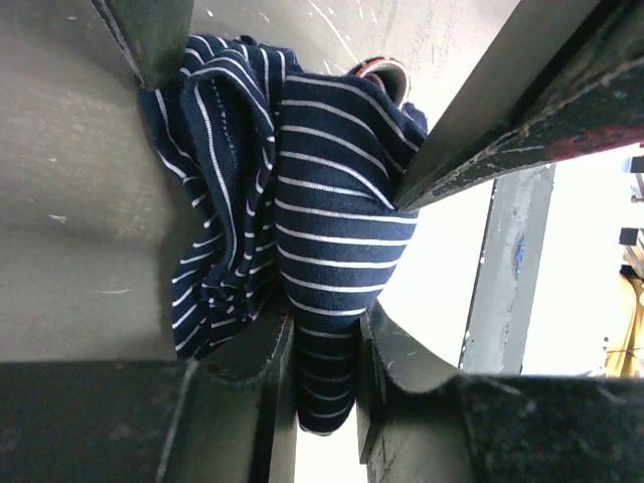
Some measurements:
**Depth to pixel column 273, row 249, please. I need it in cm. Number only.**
11.7

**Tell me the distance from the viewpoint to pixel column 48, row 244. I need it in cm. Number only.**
9.5

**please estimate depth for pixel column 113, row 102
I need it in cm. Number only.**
10.1

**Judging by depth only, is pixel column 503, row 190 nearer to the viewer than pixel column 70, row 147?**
Nope

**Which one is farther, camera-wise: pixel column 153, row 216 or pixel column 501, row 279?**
pixel column 501, row 279

